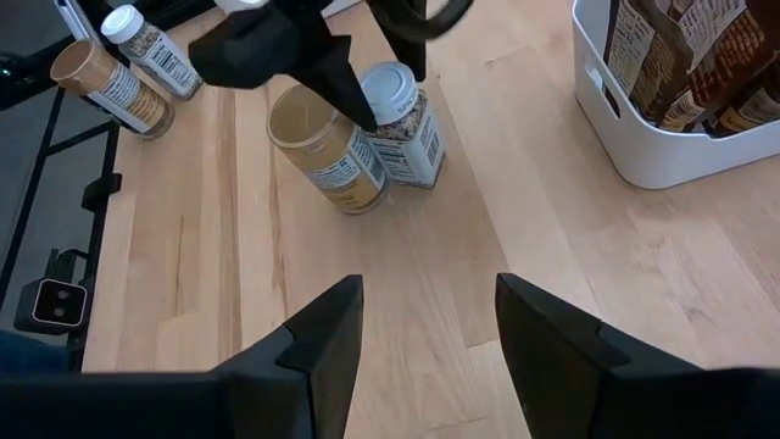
Input: To line the hand up with the lid seen at x=391, y=90, how far left or right, and how far up or down in m? Round it. Number only. Use signs: + is right and down.
Output: -0.01, -0.05
Input: Please report the distance between the lens and the lid seen at x=391, y=90. I need it in m. Round it. Number only.
Output: 0.26
